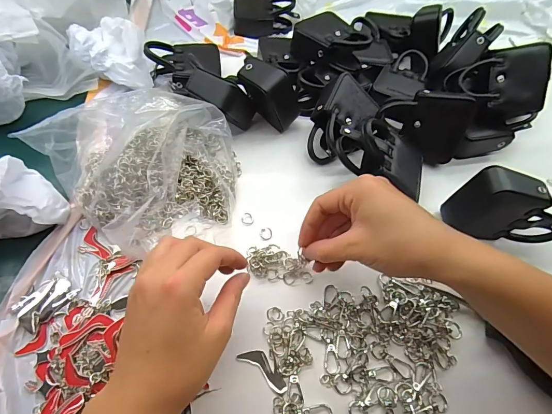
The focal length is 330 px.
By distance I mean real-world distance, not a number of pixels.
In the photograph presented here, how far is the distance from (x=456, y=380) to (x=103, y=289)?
1.052 feet

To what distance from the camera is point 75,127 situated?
0.38m

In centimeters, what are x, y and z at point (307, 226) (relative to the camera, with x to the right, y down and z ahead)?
(2.6, 1.8, 29.2)

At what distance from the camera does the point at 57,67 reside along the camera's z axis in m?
0.41

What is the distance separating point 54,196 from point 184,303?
0.20 meters

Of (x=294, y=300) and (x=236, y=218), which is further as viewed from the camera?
(x=236, y=218)

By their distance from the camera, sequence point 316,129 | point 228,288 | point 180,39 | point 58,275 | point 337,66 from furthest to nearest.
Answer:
point 180,39
point 337,66
point 316,129
point 58,275
point 228,288

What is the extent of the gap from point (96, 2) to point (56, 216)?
0.39 metres

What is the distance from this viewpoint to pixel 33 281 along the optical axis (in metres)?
0.28

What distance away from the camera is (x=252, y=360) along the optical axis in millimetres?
272

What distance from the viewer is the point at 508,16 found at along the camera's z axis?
628 mm

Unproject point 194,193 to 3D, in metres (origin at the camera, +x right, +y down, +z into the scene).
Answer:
(-0.087, -0.014, 0.339)

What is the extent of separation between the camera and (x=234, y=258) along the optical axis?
24.8cm

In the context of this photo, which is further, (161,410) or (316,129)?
(316,129)

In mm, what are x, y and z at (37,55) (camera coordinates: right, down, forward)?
(-311, -198, 411)

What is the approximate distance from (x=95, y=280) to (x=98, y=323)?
0.143 ft

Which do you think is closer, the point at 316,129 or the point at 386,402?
the point at 386,402

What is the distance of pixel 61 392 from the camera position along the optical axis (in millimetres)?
236

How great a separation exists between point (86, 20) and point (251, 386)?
54.6cm

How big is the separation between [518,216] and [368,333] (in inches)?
7.53

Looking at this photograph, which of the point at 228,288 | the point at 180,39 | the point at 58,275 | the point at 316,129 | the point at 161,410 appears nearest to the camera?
the point at 161,410

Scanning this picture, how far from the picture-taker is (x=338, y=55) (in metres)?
0.46

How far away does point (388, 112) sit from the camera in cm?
44.0
